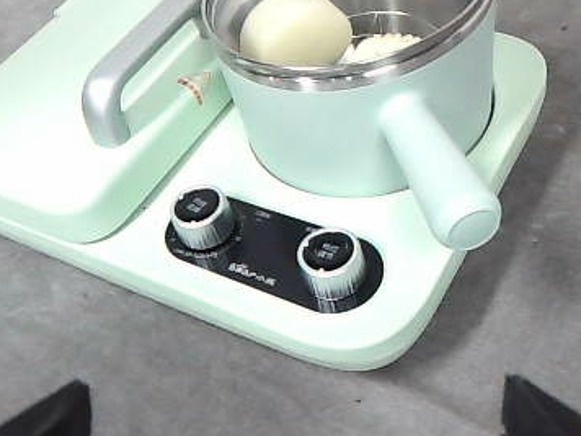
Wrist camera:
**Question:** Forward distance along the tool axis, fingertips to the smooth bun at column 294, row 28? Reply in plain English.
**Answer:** The gripper's remaining advance to be level with the smooth bun at column 294, row 28 is 329 millimetres.

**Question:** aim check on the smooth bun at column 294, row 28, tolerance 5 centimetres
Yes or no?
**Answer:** yes

